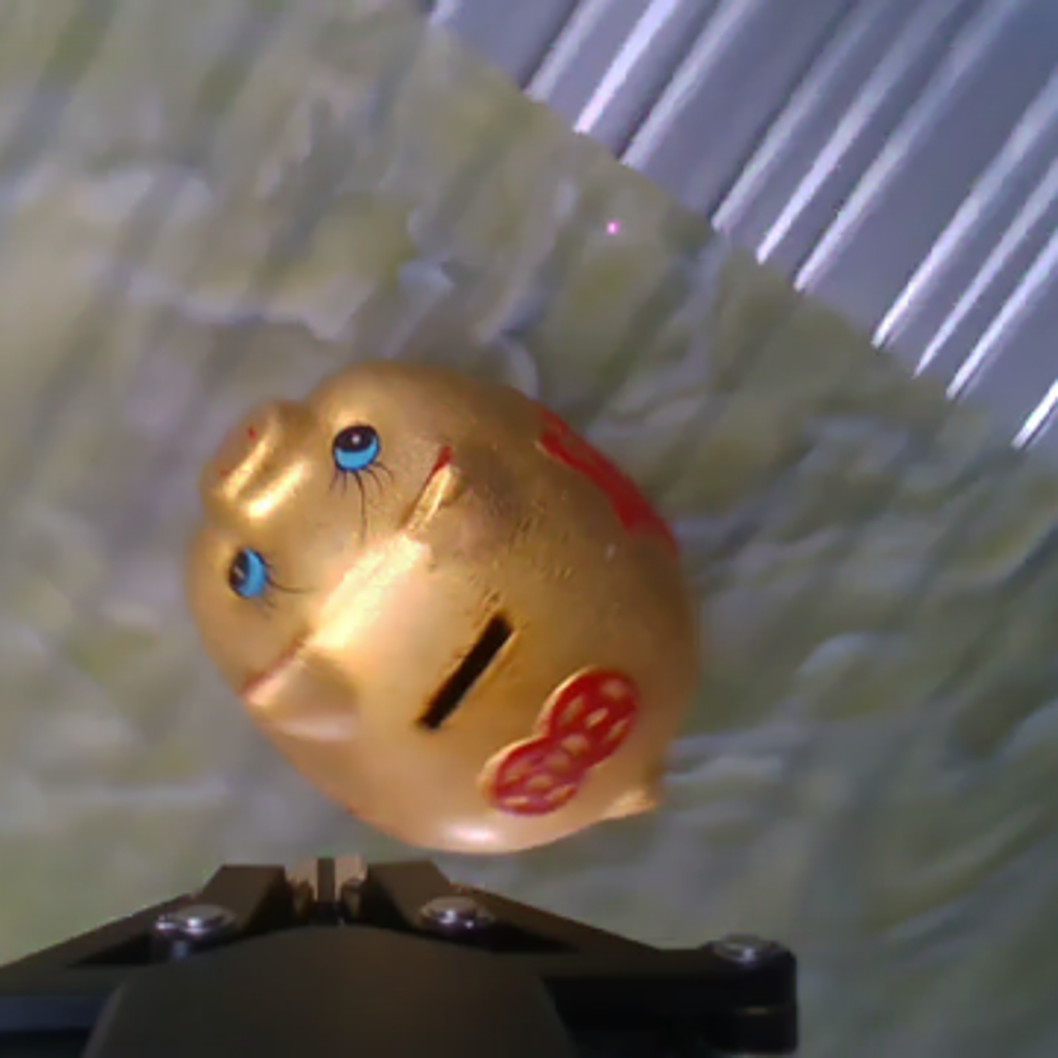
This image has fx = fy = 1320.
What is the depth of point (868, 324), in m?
0.459
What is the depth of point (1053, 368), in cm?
48.2
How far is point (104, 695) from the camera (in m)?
0.449
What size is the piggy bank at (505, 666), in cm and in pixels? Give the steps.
Physical size ≈ 15.9 cm
Endpoints: (251, 412), (648, 809)
Size in the image = sqrt((648 - 251)^2 + (809 - 412)^2) = 561 px
